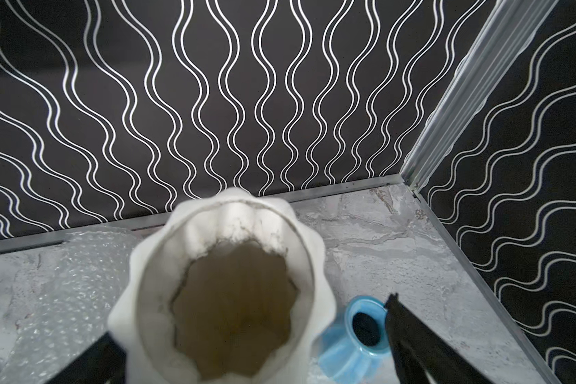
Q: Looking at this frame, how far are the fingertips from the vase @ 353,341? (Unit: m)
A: 0.099
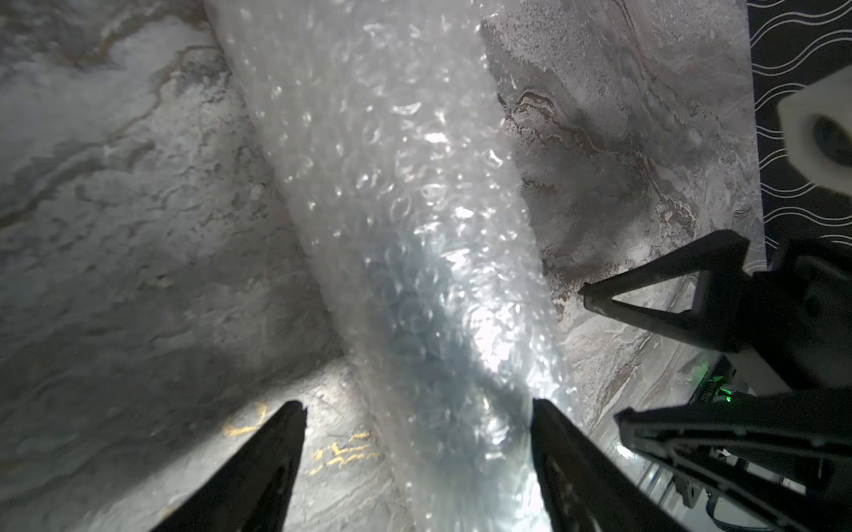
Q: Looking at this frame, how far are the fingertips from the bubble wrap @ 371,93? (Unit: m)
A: 0.094
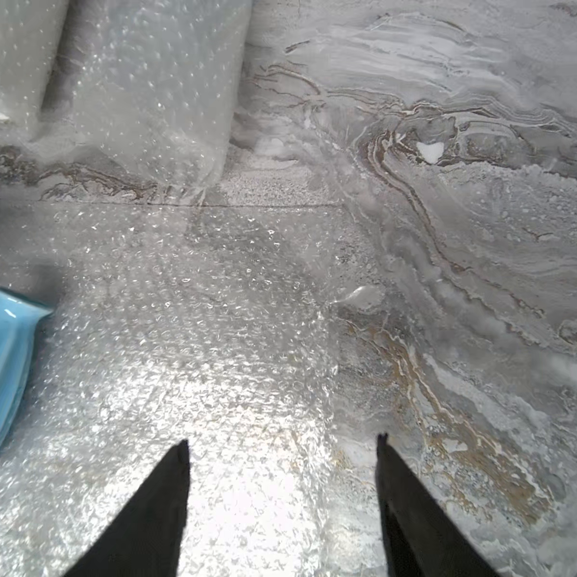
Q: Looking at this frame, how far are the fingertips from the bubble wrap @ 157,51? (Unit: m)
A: 0.226
